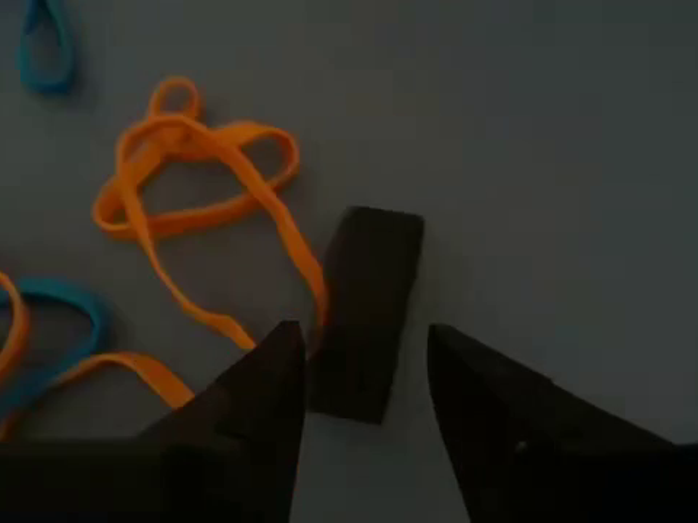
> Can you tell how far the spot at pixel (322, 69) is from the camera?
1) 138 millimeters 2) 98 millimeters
1
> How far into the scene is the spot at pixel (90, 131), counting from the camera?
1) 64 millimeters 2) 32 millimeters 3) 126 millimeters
3
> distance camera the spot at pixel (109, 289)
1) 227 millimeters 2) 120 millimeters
2
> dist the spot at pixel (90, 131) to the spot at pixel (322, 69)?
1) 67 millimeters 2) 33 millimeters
1
